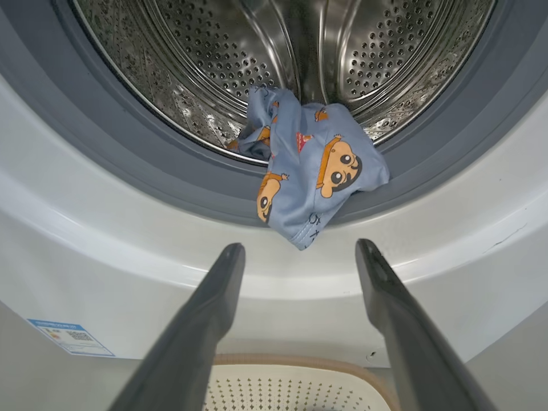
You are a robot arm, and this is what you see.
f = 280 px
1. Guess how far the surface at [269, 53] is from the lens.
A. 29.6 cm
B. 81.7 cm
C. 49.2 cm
C
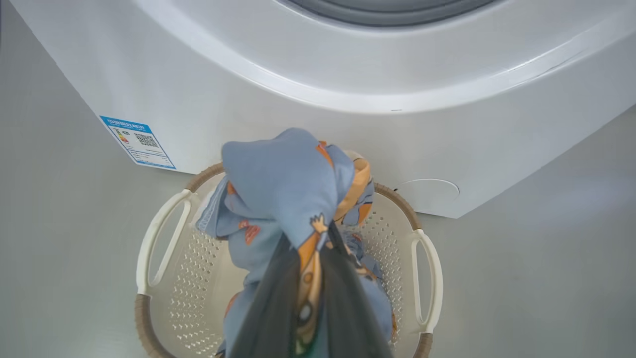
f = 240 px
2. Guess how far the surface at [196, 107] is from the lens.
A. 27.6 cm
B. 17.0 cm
A
